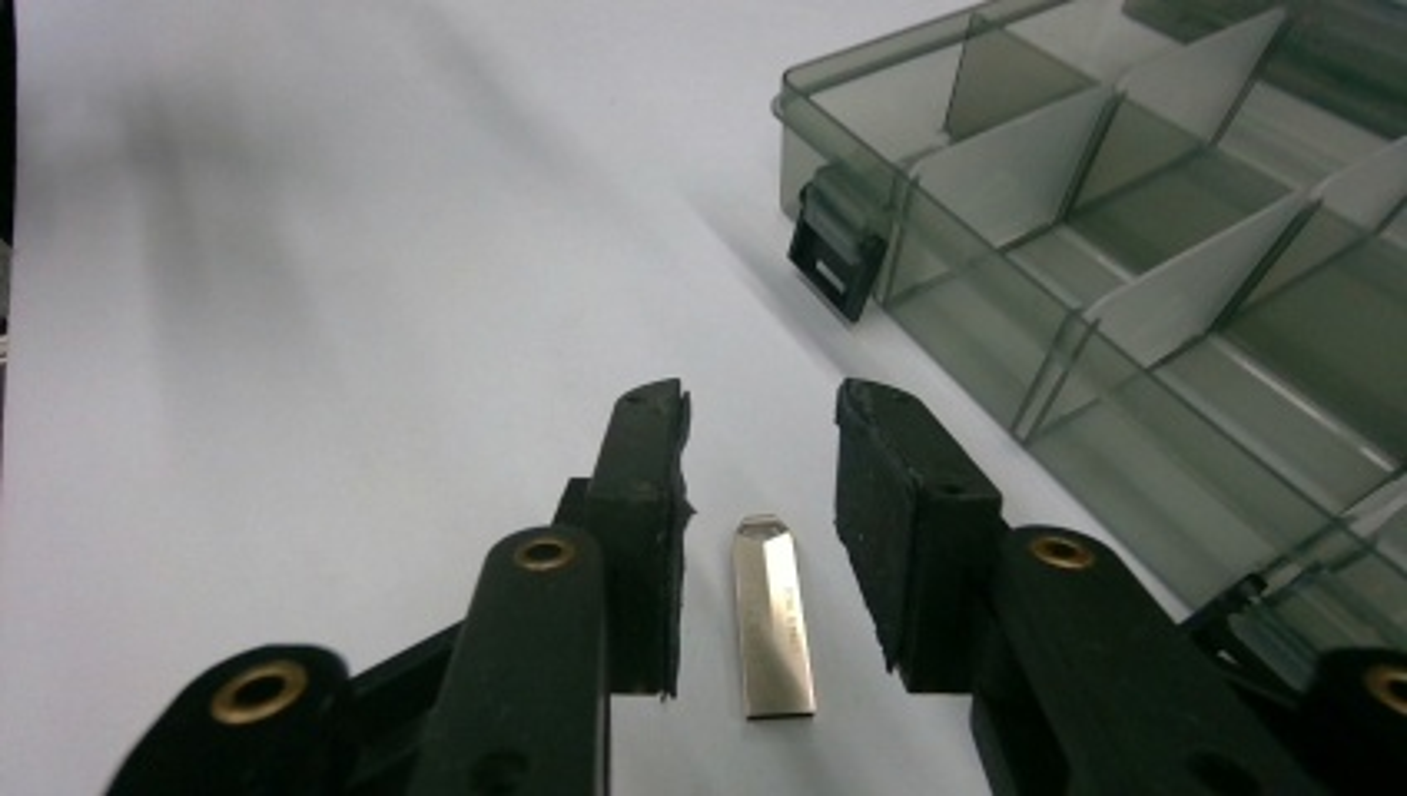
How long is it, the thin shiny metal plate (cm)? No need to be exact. I'd say 4 cm.
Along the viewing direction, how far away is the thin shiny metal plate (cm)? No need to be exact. 13 cm from the camera.
